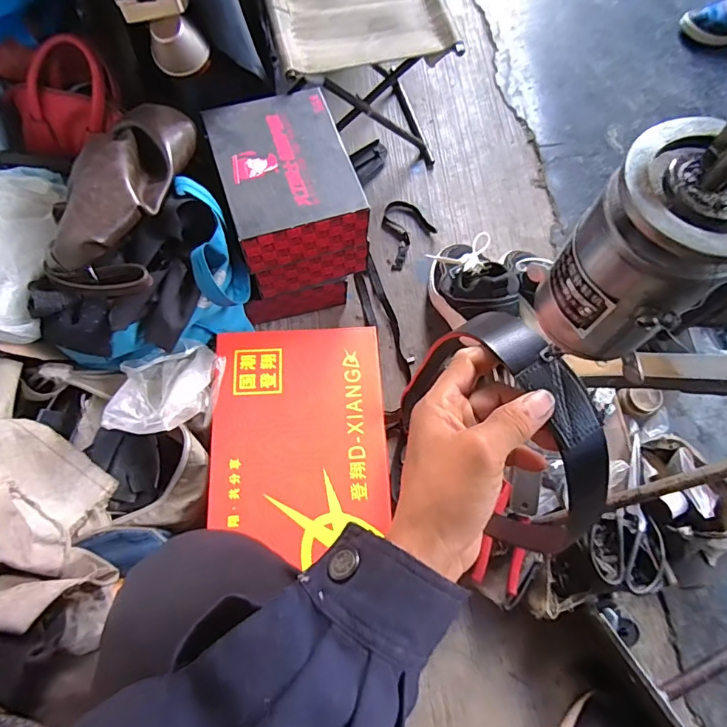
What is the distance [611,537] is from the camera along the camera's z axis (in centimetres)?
62.6

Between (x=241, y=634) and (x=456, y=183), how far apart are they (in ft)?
2.68

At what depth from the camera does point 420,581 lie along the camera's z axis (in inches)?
10.05

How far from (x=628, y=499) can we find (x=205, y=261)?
532 mm

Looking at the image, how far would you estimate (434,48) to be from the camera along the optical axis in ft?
2.19

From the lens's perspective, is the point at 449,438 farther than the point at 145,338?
No

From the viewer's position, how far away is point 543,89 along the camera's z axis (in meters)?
0.93

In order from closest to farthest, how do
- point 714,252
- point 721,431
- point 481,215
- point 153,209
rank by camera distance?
point 714,252, point 153,209, point 721,431, point 481,215

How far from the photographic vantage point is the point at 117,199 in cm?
51.1

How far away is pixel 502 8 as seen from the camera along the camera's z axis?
3.151 ft

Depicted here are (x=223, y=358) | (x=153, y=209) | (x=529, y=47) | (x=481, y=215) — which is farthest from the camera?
(x=529, y=47)

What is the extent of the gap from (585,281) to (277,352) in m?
0.47

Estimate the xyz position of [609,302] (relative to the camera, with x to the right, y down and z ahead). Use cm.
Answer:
(10.2, -2.5, 20.3)

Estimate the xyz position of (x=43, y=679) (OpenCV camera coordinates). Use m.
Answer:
(-0.278, 0.275, 0.428)

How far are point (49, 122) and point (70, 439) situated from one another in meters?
0.44

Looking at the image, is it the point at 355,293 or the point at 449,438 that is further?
the point at 355,293

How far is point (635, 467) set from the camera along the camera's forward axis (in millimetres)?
656

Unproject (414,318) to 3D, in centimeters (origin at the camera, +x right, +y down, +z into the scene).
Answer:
(8.2, -7.4, 79.2)

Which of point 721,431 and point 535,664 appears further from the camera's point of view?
point 721,431

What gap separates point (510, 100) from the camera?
0.93 metres

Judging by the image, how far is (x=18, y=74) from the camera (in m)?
0.65

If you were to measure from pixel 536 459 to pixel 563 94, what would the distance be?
86.2 centimetres

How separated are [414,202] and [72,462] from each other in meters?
0.65
